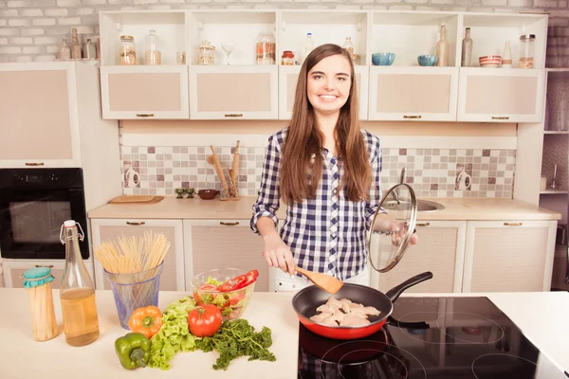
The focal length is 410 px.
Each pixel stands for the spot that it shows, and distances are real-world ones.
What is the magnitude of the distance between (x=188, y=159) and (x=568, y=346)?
2.67m

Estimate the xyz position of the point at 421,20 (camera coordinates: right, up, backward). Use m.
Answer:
(0.98, 1.21, -2.90)

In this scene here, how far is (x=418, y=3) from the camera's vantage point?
2977mm

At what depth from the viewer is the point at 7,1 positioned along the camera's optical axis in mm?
2996

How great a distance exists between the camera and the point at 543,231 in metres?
2.66

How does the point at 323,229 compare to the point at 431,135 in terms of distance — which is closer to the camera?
the point at 323,229

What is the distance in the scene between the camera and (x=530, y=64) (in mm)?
2789

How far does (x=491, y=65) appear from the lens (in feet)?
9.12

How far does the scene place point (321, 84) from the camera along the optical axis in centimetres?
143

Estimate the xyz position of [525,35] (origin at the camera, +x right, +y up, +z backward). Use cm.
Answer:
(165, 105, -277)

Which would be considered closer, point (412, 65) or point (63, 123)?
point (63, 123)

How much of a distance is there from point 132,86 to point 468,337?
254cm

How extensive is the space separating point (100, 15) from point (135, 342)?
8.44 feet

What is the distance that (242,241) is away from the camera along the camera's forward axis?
8.73 feet

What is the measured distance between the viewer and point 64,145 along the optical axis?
2592 mm

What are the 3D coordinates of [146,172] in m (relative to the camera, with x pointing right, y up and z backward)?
(-1.09, 0.13, -3.20)

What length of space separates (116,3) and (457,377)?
3216 millimetres

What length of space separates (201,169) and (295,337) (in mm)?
2267

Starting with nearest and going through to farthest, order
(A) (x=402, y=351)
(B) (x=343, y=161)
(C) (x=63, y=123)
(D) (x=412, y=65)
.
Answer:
(A) (x=402, y=351), (B) (x=343, y=161), (C) (x=63, y=123), (D) (x=412, y=65)

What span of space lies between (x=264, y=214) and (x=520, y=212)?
6.40 ft

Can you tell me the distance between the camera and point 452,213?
262 centimetres

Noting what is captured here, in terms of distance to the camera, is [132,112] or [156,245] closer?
[156,245]

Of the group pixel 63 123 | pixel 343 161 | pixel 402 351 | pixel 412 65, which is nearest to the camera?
pixel 402 351
